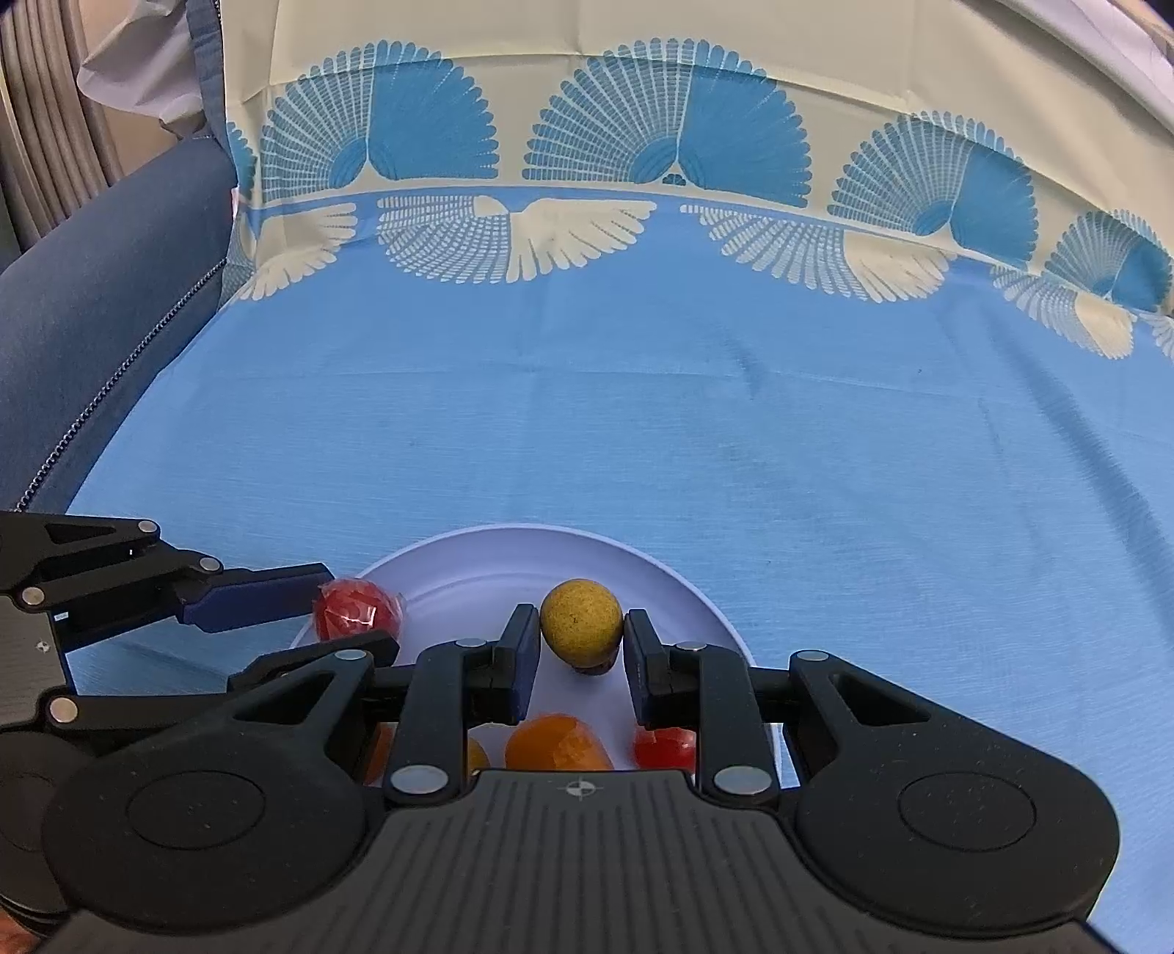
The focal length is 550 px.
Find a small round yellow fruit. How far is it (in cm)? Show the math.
Location: (580, 617)
Edge pixels: (581, 579), (581, 672)
Size in pixels = 672 - 579 = 93 px
Physical size ≈ 2.5 cm
Depth = focal length × physical size / size in pixels = 550 × 2.5 / 93 = 14.8 cm
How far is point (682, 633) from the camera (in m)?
0.21
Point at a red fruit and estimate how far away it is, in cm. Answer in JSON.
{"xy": [348, 607], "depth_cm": 16.0}
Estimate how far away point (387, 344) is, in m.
0.37
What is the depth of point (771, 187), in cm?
45.2
